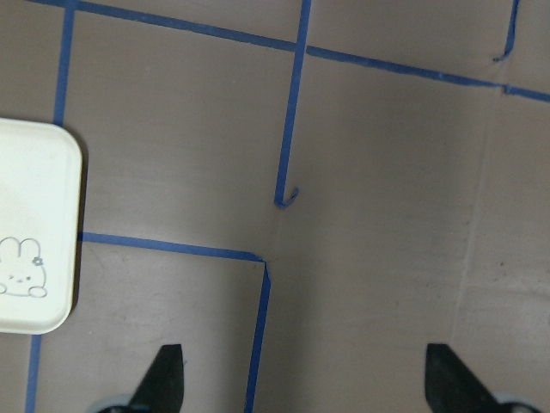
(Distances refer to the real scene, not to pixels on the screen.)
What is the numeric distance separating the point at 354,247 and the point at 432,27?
269 millimetres

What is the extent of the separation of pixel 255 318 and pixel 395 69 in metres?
0.329

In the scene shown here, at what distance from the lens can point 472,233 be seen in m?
0.486

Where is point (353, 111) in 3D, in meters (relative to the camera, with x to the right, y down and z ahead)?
(0.087, -0.110, 0.454)

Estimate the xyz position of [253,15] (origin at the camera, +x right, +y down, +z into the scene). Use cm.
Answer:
(-2.5, -20.8, 43.1)

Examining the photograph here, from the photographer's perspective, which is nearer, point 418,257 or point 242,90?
point 242,90

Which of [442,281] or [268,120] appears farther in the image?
[442,281]

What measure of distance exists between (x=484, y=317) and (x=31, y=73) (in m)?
0.588

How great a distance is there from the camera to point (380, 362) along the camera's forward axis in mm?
485

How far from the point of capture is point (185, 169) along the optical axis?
1.429 ft

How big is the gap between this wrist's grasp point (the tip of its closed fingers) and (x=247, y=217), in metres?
0.296

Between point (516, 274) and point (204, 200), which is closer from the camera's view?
point (204, 200)

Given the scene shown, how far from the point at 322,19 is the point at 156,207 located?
277 mm

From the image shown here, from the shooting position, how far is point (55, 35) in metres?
0.408

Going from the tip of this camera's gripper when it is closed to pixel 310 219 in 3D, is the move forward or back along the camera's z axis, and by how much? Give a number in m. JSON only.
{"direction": "forward", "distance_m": 0.298}

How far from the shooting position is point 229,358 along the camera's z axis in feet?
1.512

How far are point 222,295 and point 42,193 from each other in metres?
0.219

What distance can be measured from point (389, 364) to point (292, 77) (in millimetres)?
360

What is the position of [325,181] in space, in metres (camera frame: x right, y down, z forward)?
(0.055, -0.030, 0.457)

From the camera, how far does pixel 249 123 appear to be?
44.0 cm

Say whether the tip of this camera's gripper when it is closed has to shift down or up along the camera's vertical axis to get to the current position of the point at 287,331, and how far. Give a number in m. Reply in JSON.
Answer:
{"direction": "down", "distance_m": 0.087}

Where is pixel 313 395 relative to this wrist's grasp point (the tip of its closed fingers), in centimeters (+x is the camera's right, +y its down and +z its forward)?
(3.1, 16.7, 31.8)

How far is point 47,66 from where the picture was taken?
1.342 feet

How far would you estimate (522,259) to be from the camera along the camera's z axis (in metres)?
0.498

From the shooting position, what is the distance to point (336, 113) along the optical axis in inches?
17.78
